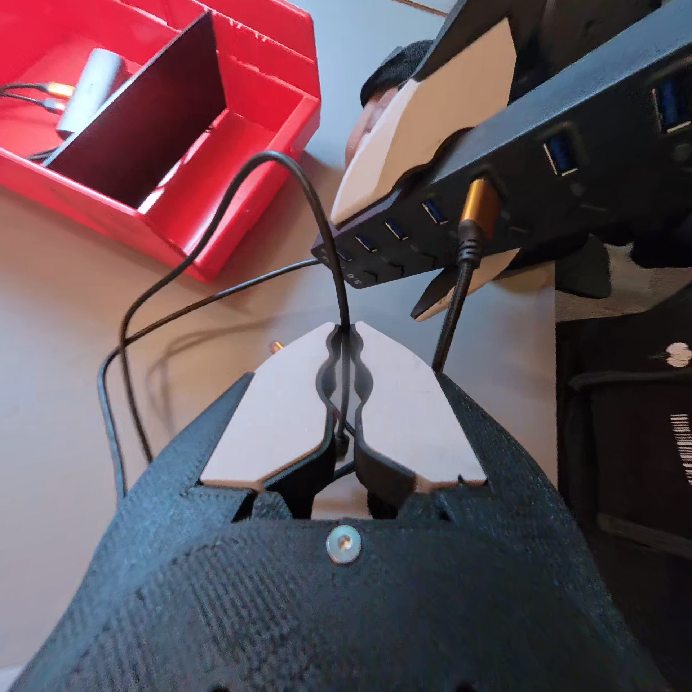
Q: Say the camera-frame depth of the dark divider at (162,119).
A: around 24.6 cm
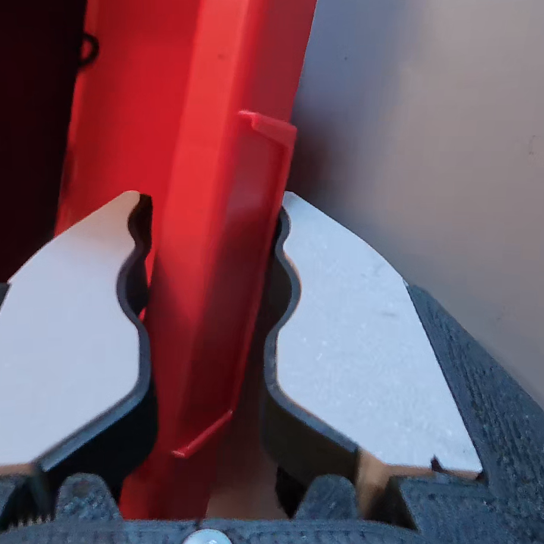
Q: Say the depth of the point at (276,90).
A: around 10.4 cm
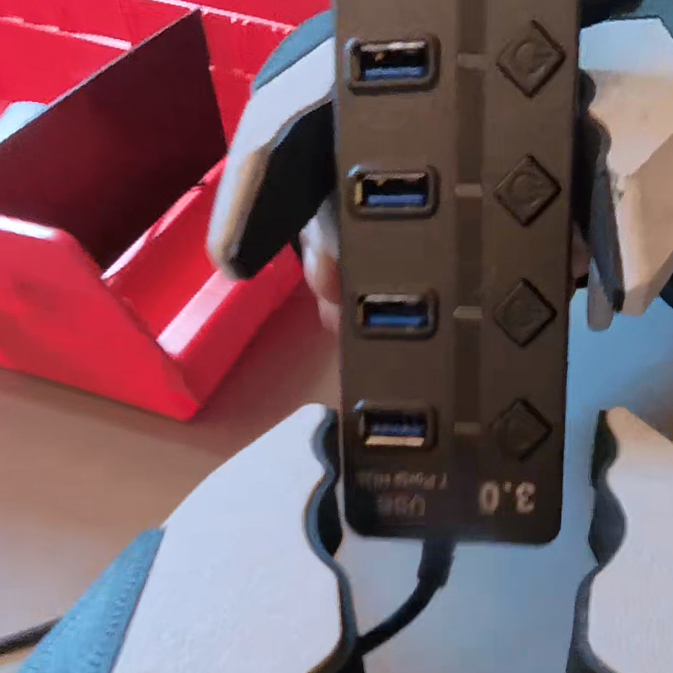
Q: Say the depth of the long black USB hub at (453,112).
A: around 11.5 cm
